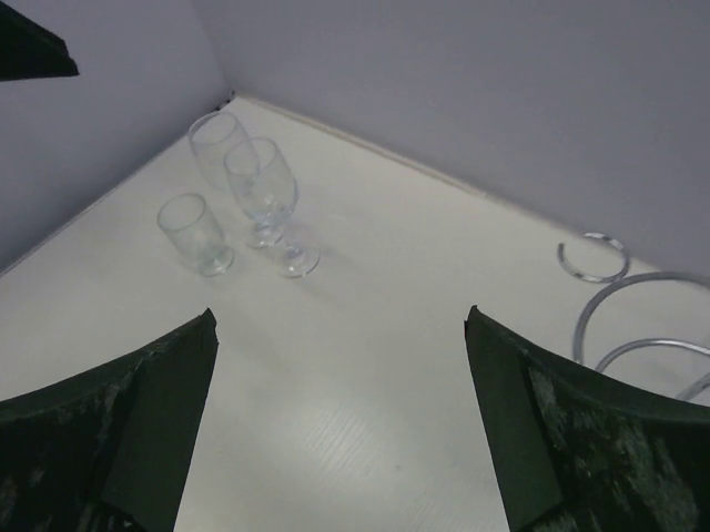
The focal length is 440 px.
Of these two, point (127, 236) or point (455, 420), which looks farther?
point (127, 236)

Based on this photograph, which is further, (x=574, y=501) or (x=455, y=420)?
(x=455, y=420)

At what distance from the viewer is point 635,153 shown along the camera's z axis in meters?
0.469

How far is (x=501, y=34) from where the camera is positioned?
473 mm

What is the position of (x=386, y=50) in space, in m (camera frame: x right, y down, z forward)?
(0.039, -0.301, 0.599)

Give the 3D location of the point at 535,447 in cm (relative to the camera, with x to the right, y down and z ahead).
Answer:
(3.8, 3.8, 9.2)

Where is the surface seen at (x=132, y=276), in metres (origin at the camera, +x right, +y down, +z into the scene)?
(-0.350, 0.013, 0.672)

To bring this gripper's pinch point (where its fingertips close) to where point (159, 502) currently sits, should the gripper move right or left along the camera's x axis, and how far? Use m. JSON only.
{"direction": "left", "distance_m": 0.043}

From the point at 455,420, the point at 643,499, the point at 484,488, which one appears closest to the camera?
the point at 643,499

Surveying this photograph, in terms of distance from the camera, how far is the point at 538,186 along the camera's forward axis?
23.22 inches

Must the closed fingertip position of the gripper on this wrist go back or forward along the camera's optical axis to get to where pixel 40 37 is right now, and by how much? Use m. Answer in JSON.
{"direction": "forward", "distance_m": 0.180}

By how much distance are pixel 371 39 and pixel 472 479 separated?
1.860 feet

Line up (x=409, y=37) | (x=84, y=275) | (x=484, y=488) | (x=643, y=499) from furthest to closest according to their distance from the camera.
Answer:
(x=84, y=275) → (x=409, y=37) → (x=484, y=488) → (x=643, y=499)

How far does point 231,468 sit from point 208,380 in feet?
1.321

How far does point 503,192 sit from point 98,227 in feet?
2.218

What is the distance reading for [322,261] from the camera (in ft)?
2.079

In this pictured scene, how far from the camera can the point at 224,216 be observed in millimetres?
719

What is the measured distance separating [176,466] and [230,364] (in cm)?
46.4

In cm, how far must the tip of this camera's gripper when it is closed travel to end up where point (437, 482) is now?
36.9

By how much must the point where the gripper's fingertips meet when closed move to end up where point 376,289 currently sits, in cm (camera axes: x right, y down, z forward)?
(3.1, 0.9, 44.2)

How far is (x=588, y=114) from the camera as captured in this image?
0.472 metres

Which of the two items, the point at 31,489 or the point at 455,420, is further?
the point at 455,420

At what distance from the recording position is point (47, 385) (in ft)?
1.912

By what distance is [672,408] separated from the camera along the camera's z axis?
0.071 meters

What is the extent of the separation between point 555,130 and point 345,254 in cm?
31.5

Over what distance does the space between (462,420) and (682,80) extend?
0.393 meters

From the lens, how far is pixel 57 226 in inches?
31.80
